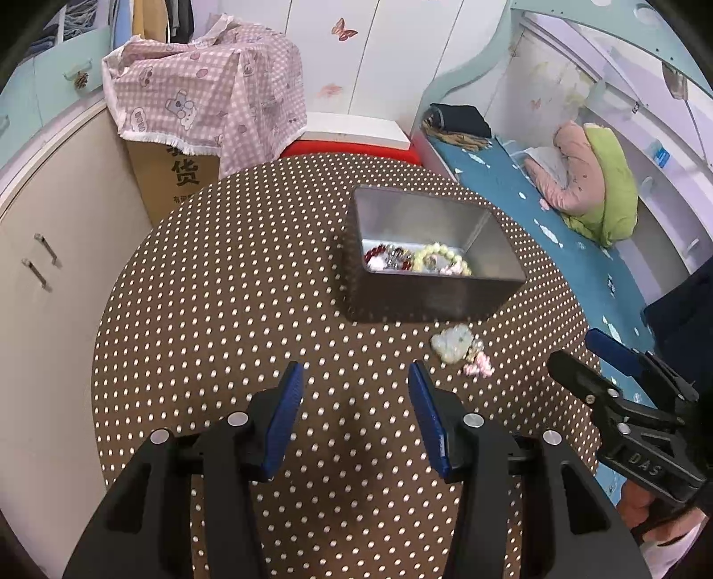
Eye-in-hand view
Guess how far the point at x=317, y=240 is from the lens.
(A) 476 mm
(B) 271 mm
B
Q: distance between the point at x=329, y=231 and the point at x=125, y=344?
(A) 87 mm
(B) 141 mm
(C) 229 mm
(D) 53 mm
C
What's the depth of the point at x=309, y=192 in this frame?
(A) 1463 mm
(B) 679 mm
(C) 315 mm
C
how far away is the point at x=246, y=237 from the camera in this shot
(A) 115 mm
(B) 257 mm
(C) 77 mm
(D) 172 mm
B
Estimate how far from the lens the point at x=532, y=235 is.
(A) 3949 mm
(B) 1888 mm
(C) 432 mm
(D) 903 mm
D
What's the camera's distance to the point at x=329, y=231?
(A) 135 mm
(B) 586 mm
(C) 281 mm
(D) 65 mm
C
